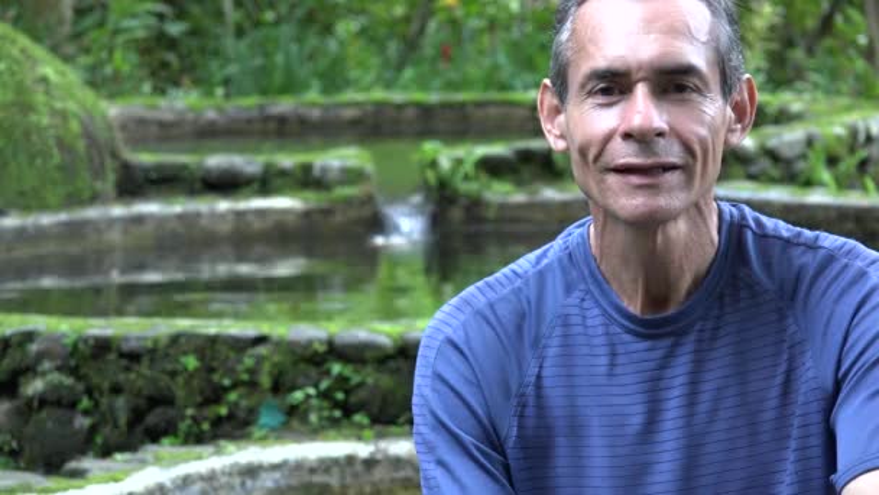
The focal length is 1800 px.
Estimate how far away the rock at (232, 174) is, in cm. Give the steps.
Endpoints: (200, 172), (263, 172)
True size ≈ 34.3 cm
Apparent size = 263 - 200 = 63 px
Distance from the camera = focal length · true size / apparent size = 1800 · 34.3 / 63 = 980.0 cm
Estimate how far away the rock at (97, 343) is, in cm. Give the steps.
Endpoints: (77, 343), (113, 343)
True size ≈ 11.2 cm
Apparent size = 113 - 77 = 36 px
Distance from the camera = focal length · true size / apparent size = 1800 · 11.2 / 36 = 560.0 cm
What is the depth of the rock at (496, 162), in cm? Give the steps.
Endpoints: (477, 165), (519, 163)
True size ≈ 23.8 cm
Apparent size = √((519 - 477)² + (165 - 163)²) = 42 px
Distance from the camera = focal length · true size / apparent size = 1800 · 23.8 / 42 = 1020.0 cm
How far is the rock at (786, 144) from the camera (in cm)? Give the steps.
Endpoints: (764, 146), (808, 141)
True size ≈ 24.9 cm
Apparent size = √((808 - 764)² + (146 - 141)²) = 44 px
Distance from the camera = focal length · true size / apparent size = 1800 · 24.9 / 44 = 1018.6 cm
